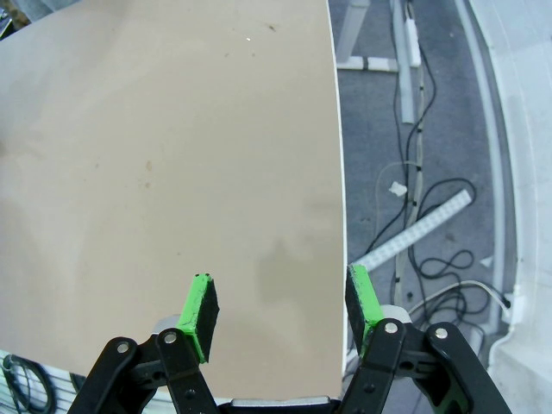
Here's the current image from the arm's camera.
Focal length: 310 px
Estimate the camera's range to the grey floor at pixel <414, 103>. Roughly is fine. Don't use digits.
Answer: one hundred nineteen centimetres
Estimate the camera's range to the spot at pixel <147, 231>. Roughly is fine. Don't use digits.
Answer: thirty-five centimetres
Estimate the camera's range to the spot at pixel <254, 234>. Roughly is fine. Don't use digits.
Answer: thirty-four centimetres
